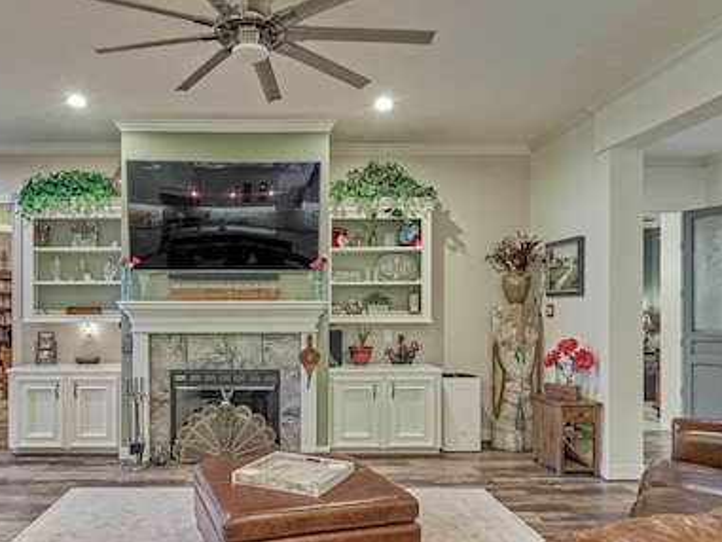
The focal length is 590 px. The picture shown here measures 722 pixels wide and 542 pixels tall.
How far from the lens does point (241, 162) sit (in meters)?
4.98

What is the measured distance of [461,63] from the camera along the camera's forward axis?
397 cm

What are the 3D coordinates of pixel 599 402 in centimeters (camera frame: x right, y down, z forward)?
(180, 103, 483)

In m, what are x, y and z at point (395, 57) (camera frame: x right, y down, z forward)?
(0.18, -1.30, 3.80)

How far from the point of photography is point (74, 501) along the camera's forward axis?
141 inches

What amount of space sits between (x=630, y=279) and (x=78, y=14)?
4.14 metres

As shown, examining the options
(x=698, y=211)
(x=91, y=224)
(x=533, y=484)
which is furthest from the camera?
(x=698, y=211)

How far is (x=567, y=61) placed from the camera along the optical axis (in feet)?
13.3

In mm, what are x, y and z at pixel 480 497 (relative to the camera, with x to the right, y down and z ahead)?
(778, 1519, 4023)

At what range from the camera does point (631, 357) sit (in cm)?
478

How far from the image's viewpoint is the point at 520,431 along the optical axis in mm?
5459

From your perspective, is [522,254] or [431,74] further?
[522,254]

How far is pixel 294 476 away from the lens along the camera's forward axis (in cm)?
276

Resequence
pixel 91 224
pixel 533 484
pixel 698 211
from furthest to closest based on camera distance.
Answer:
pixel 698 211 → pixel 91 224 → pixel 533 484

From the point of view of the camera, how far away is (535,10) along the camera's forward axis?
11.0 feet

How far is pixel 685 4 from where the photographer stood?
340 centimetres

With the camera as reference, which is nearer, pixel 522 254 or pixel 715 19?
pixel 715 19

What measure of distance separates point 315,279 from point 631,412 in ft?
8.68

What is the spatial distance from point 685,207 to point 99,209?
569 cm

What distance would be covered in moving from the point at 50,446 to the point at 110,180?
2397mm

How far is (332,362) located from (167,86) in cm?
271

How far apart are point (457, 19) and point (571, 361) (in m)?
2.87

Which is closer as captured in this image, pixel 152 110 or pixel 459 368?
pixel 152 110
